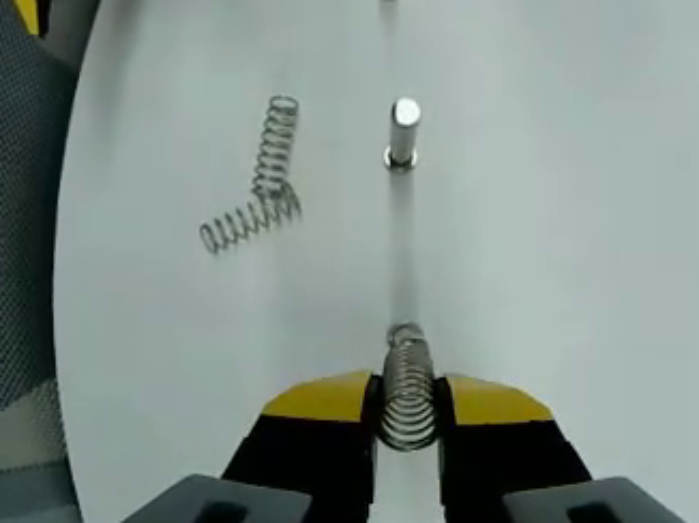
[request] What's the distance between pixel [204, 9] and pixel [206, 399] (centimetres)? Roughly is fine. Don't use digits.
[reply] twenty-three centimetres
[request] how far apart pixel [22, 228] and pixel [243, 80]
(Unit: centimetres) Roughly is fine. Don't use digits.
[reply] eighteen centimetres
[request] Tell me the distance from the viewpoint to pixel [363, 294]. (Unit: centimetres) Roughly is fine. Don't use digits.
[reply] twenty-two centimetres
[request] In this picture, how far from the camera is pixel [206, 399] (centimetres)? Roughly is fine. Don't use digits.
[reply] twenty-two centimetres
